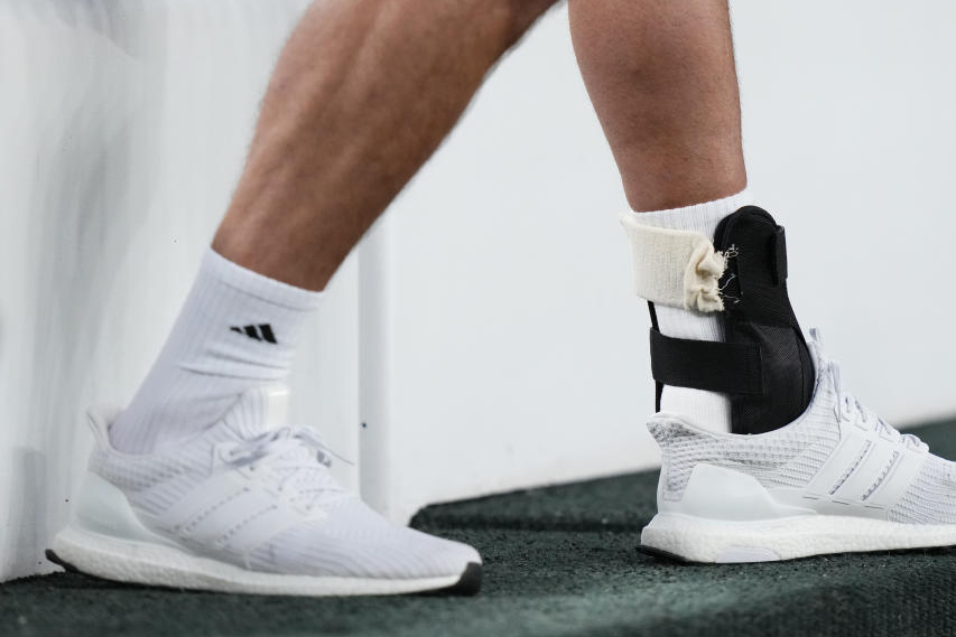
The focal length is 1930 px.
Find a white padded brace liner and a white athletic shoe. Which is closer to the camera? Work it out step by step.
White padded brace liner: pixel (675, 267), depth: about 144.9 cm
White athletic shoe: pixel (248, 518), depth: about 125.2 cm
Compare the depths: 125.2 < 144.9
Closer to the camera: white athletic shoe
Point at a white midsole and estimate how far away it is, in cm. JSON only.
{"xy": [211, 570], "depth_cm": 127.0}
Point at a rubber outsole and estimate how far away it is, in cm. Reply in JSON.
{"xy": [287, 589], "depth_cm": 125.0}
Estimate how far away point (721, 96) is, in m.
1.487
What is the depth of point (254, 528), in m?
1.251
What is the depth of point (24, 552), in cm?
140.4
